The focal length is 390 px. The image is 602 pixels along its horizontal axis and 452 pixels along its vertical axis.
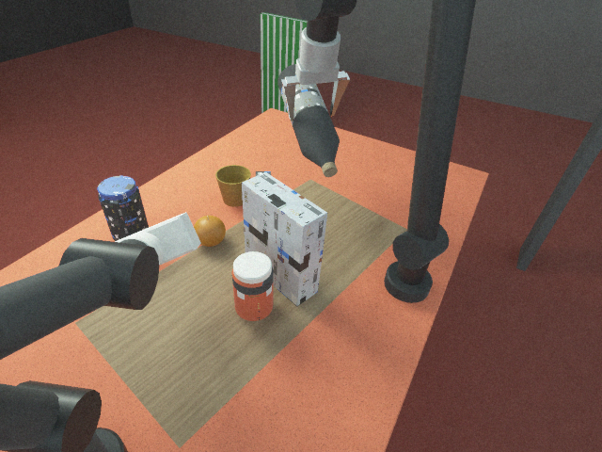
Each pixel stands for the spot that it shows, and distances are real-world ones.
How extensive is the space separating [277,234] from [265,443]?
34.0 cm

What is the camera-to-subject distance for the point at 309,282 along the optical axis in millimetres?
763

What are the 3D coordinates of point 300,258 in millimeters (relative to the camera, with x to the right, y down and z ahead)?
(-1, 58, 691)

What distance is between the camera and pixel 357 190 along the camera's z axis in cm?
110.9

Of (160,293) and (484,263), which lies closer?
(160,293)

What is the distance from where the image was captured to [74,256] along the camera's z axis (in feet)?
1.327

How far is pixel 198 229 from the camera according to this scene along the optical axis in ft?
2.816

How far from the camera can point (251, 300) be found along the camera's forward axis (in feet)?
2.301

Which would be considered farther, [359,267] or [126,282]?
[359,267]

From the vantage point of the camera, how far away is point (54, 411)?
0.399 metres

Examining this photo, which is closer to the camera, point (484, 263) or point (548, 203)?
point (548, 203)

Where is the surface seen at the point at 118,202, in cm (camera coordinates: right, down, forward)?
(-38.4, -4.9, 81.2)

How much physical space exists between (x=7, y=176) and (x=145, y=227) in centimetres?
176.9

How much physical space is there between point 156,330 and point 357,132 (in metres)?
2.315

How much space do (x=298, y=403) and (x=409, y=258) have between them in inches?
13.00

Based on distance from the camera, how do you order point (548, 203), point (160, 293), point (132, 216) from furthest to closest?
point (548, 203) → point (132, 216) → point (160, 293)

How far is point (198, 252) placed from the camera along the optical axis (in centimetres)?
88.2

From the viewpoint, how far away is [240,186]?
0.972 meters

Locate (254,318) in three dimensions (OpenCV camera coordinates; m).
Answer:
(-0.089, 0.177, 0.736)

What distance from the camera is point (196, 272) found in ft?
2.741

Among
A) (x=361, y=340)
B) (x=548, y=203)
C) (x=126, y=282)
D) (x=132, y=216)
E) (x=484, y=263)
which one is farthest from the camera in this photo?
(x=484, y=263)

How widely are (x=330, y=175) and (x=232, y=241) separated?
28.6 cm

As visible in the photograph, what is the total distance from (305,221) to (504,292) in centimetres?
136.8
